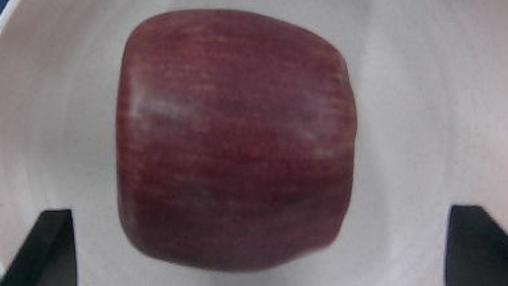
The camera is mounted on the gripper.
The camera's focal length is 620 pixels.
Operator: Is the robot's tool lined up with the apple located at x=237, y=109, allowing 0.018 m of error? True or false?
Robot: false
